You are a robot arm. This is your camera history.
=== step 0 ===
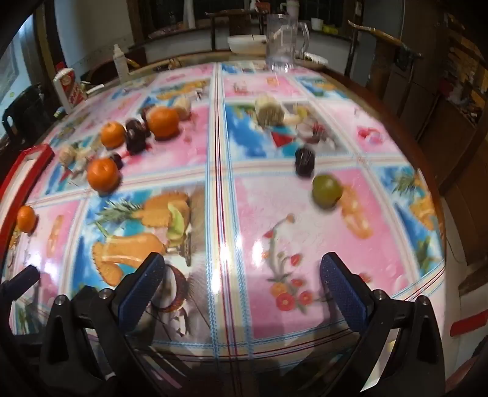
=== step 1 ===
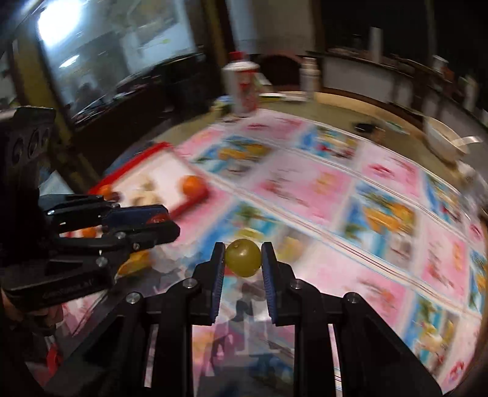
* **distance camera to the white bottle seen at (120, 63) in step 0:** 45.4 centimeters.
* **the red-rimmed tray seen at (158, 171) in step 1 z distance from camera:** 35.9 centimeters.
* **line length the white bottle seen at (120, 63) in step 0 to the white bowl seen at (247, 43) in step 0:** 48.2 centimeters.
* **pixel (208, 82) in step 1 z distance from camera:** 55.7 centimeters.
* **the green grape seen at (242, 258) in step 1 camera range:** 10.5 centimeters.
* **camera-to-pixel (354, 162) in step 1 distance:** 30.7 centimeters.
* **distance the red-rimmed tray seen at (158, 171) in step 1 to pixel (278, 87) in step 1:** 67.3 centimeters.
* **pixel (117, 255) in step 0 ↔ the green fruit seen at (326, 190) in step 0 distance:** 16.9 centimeters.
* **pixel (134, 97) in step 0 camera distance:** 30.2 centimeters.
